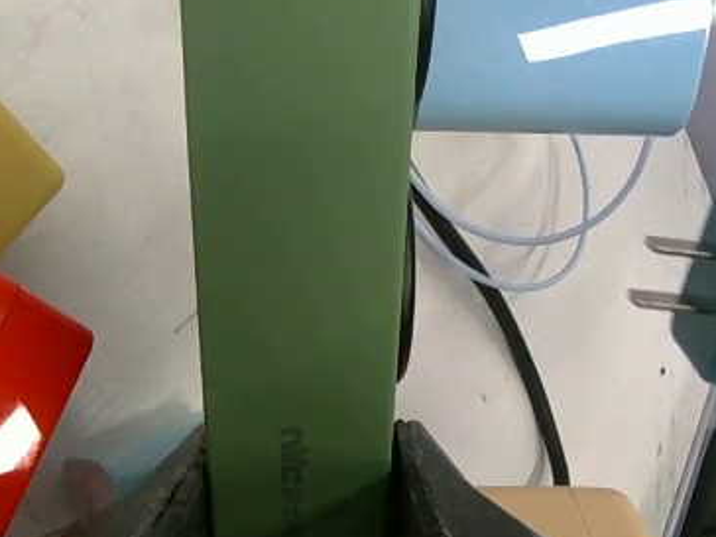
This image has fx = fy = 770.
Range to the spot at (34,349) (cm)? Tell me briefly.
It's 12.4 cm away.

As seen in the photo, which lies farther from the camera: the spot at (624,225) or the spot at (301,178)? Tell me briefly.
I think the spot at (624,225).

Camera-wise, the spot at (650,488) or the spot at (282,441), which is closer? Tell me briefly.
It's the spot at (282,441).

